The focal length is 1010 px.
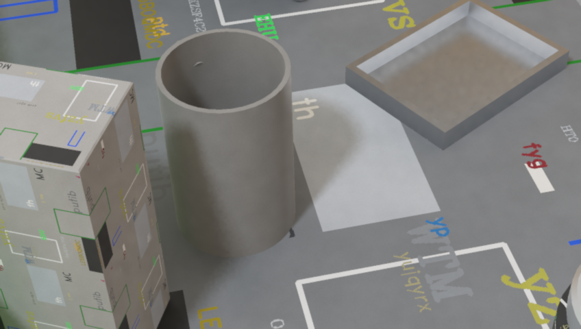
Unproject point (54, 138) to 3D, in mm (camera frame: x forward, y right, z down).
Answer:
(447, -105, -12)

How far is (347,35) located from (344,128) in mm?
105

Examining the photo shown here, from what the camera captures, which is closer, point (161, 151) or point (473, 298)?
point (473, 298)

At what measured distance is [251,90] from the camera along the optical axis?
1.998 feet

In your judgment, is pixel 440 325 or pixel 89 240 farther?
pixel 440 325

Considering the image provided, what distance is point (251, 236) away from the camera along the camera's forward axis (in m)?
0.599

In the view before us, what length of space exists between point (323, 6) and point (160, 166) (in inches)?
8.30

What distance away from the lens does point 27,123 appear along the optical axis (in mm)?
455

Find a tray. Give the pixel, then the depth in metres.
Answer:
[455, 70], 0.728 metres

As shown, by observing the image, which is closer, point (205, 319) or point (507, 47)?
point (205, 319)

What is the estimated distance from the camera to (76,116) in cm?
45.7

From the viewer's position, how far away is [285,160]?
1.904ft

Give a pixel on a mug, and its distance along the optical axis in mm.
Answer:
[229,147], 547 mm

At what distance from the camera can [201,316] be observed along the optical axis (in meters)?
0.578

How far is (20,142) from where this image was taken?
446 millimetres

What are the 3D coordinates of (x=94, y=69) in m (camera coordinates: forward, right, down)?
(0.745, -0.145, -0.070)

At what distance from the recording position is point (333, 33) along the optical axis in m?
0.769

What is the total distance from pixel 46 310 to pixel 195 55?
171mm

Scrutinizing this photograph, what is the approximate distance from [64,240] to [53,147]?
50 mm
